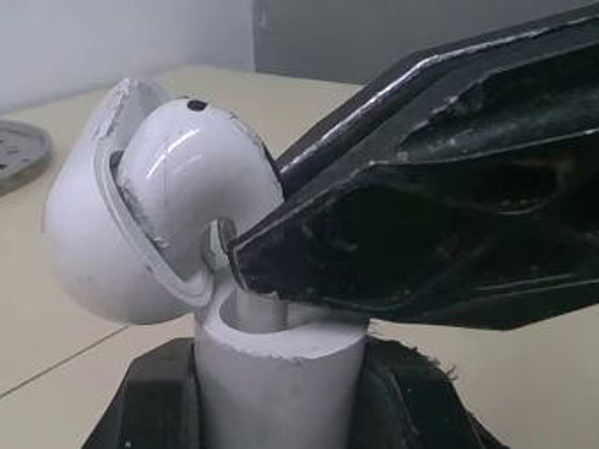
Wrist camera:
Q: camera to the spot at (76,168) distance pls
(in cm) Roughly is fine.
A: 7
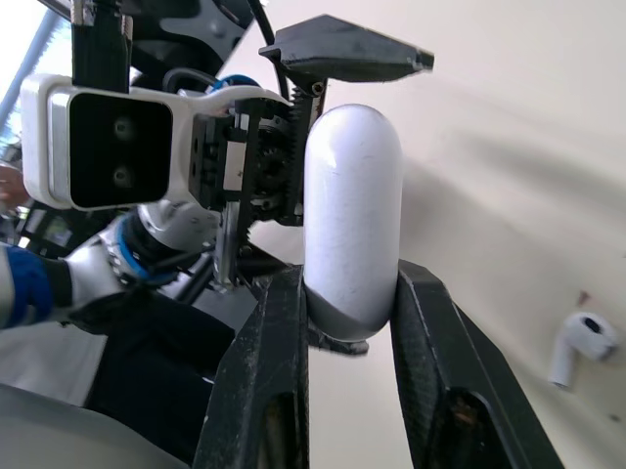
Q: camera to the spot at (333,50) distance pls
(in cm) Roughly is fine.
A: 11
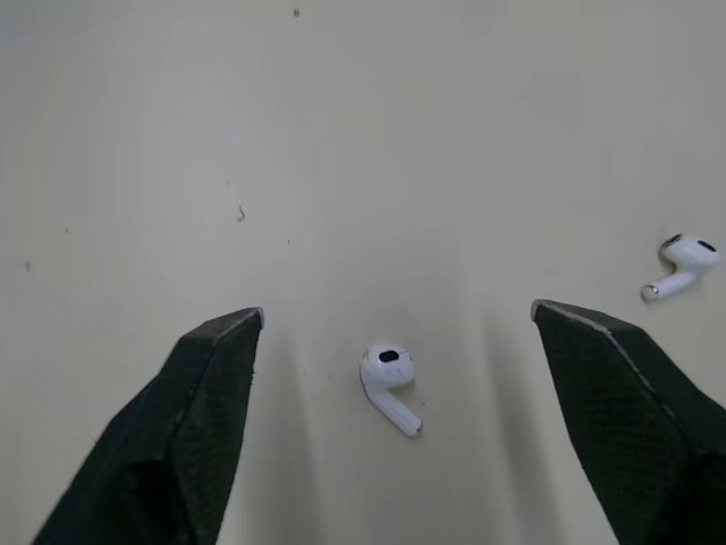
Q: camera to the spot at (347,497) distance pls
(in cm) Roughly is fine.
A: 13
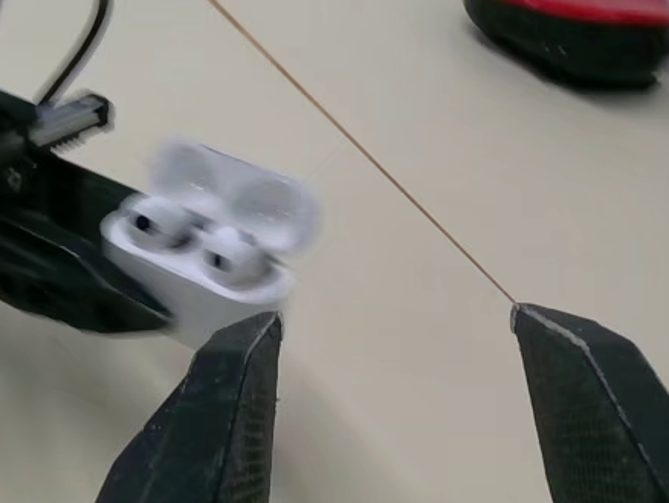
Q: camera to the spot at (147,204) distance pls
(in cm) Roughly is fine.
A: 16
